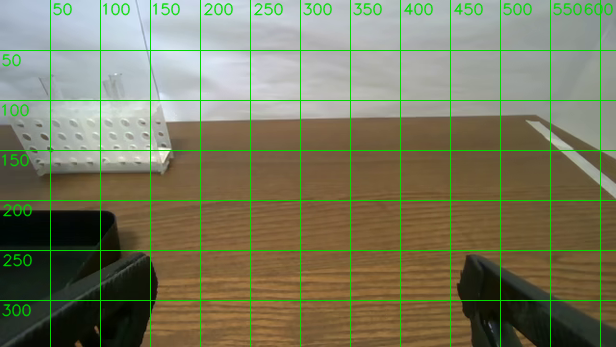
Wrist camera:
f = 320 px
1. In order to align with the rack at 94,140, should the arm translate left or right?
Left.
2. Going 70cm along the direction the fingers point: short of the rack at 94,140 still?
No.
